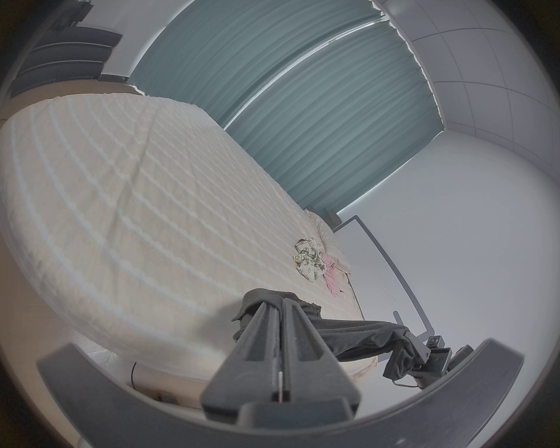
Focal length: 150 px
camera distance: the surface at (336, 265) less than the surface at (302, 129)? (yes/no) Yes
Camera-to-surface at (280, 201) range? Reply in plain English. From where the picture was taken, the surface at (280, 201) is about 118.1 cm away.
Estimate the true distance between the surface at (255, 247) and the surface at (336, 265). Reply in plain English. distance from the surface at (255, 247) to the surface at (336, 265) is roughly 99.2 cm
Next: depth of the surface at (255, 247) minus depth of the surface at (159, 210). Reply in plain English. Relative to the surface at (159, 210), the surface at (255, 247) is further back by 24.7 cm.
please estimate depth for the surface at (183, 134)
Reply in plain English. From the viewpoint of this photo, the surface at (183, 134) is 59.1 cm away.
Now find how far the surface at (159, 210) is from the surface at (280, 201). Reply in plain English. The estimated distance from the surface at (159, 210) to the surface at (280, 201) is 93.2 cm.
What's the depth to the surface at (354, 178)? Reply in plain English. Along the camera's viewing axis, the surface at (354, 178) is 184.2 cm out.
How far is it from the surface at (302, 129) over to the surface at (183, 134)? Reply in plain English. Measured in 3D, the distance from the surface at (302, 129) to the surface at (183, 134) is 131.0 cm.
